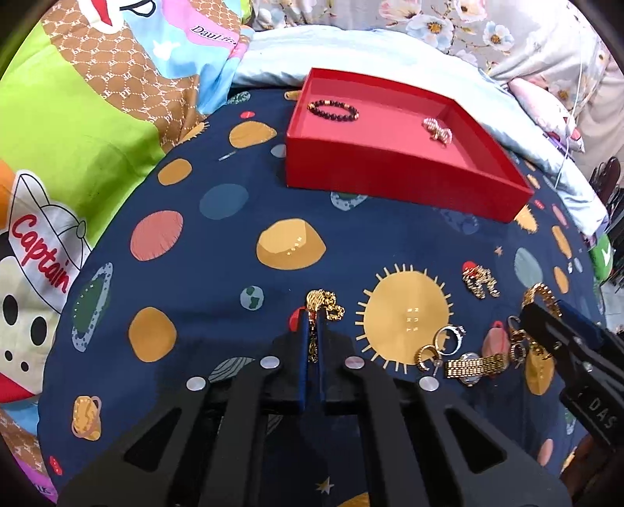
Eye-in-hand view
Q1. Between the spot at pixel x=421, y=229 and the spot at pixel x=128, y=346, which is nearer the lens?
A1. The spot at pixel x=128, y=346

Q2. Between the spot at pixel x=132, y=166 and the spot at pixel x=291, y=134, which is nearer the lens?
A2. The spot at pixel x=291, y=134

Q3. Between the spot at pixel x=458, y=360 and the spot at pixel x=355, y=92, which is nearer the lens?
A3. The spot at pixel x=458, y=360

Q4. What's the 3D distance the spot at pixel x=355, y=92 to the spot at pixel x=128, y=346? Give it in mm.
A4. 408 mm

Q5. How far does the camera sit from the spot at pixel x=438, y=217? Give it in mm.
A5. 185 mm

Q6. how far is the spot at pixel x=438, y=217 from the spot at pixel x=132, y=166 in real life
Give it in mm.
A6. 301 mm

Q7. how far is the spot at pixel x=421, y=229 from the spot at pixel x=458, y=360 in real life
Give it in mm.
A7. 104 mm

